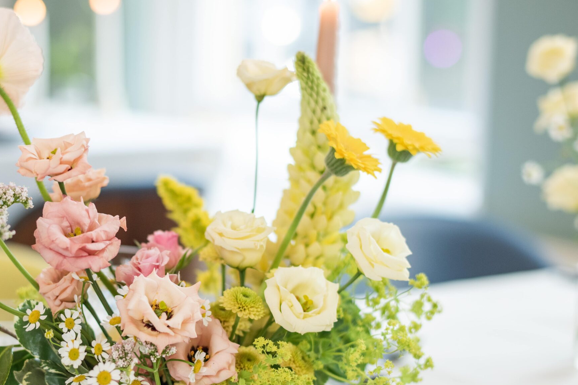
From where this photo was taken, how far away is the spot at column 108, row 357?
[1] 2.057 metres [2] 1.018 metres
[2]
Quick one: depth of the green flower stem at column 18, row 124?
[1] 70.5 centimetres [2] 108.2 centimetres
[2]
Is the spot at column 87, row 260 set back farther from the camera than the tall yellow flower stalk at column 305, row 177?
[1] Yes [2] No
[2]
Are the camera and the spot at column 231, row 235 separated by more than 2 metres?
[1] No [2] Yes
[1]
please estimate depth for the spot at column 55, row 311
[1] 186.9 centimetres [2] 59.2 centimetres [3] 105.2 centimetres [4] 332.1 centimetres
[3]
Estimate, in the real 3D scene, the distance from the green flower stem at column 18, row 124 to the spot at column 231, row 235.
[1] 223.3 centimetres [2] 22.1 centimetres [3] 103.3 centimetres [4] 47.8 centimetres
[2]
